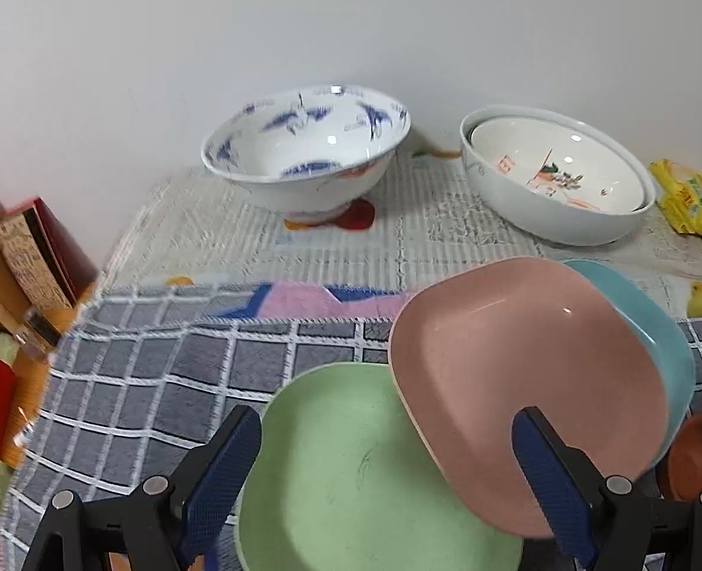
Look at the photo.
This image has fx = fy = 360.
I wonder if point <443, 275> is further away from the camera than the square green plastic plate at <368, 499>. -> yes
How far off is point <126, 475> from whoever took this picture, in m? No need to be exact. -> 0.17 m
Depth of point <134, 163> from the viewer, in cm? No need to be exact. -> 42 cm
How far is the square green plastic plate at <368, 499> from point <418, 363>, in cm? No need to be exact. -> 8 cm
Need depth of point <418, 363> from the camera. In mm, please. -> 177 mm
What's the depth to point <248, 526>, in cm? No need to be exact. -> 15 cm
